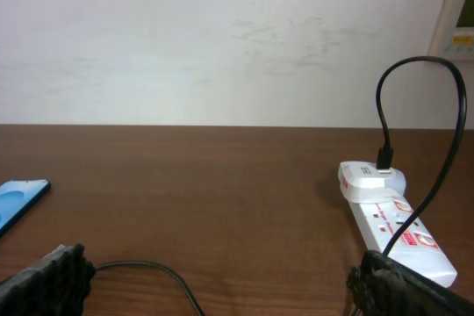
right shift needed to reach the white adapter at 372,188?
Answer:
yes
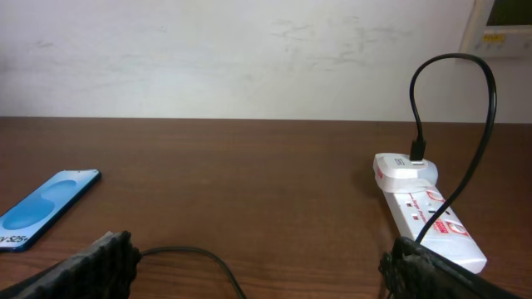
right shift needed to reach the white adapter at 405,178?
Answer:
yes
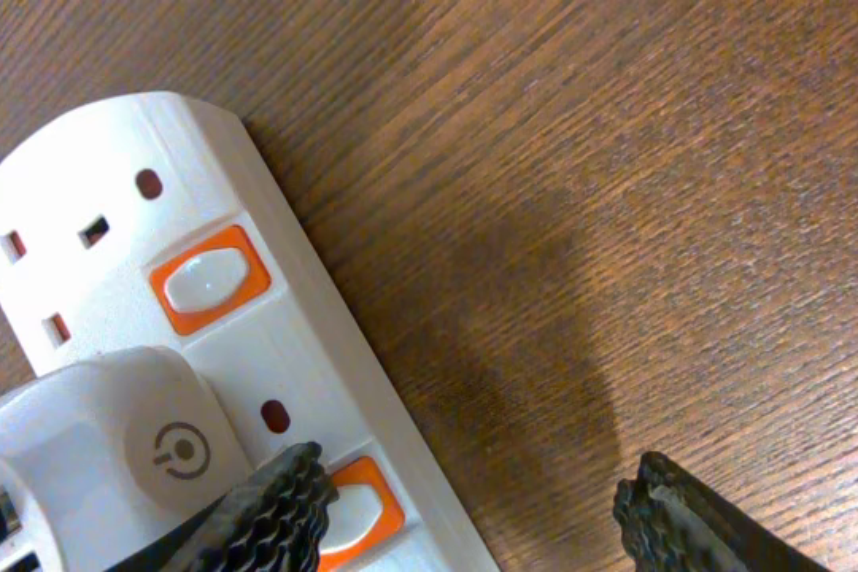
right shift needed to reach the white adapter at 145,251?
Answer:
no
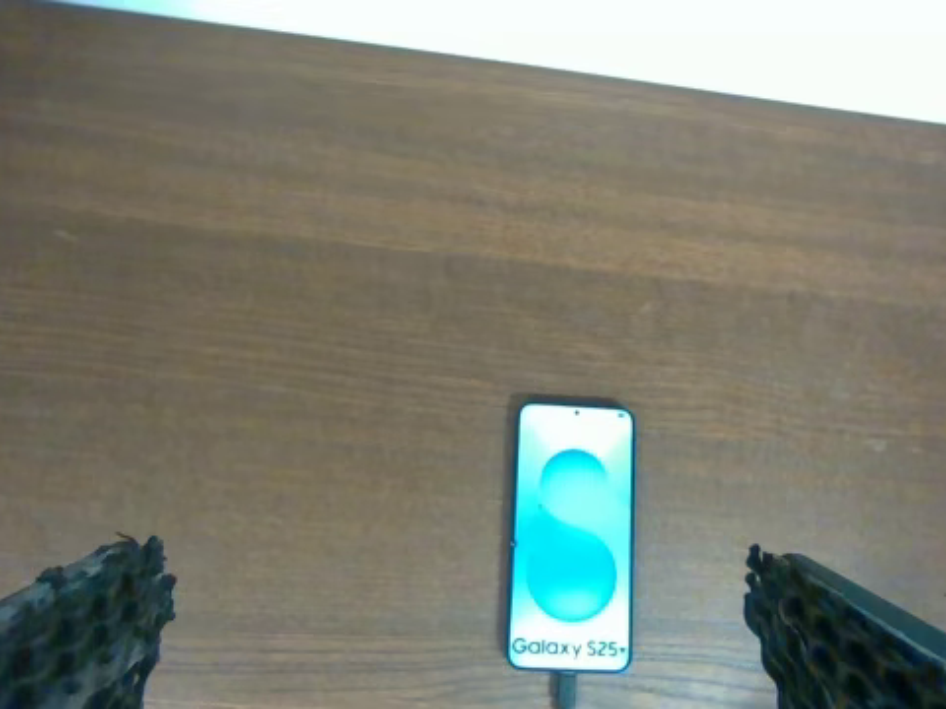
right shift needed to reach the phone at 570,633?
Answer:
yes
